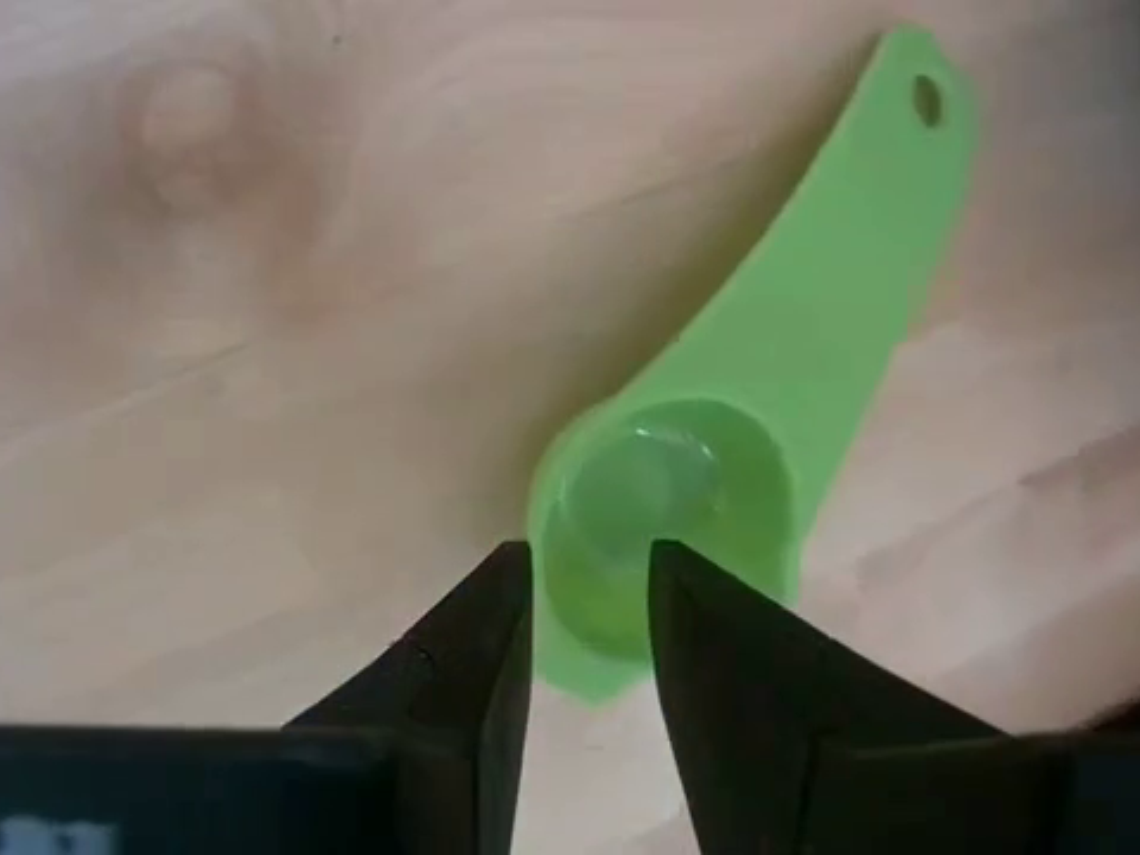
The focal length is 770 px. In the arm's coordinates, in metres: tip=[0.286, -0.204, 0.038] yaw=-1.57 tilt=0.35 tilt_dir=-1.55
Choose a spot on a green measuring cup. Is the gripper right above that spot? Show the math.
Green measuring cup: at (699, 485)
Going straight down, the gripper lands at: (484, 459)
Error right in the picture ≈ 0.041 m
Error up in the picture ≈ -0.007 m
Picture right, in the arm's axes = (cos(yaw), sin(yaw)) = (cos(-1.57), sin(-1.57)) = (0.001, -1.000)
Picture up, in the arm's axes = (-sin(yaw), cos(yaw)) = (1.000, 0.001)
Move = error right × picture right + error up × picture up = 0.041 × (0.001, -1.000) + (-0.007) × (1.000, 0.001) = (-0.007, -0.041) m
Target = tip + move = (0.286, -0.204) + (-0.007, -0.041) = (0.279, -0.245) m
Length of the move = √((-0.007)² + (-0.041)²) = 0.042 m
Lined up (within 0.02 m)? 0.042 ≥ 0.02, so no
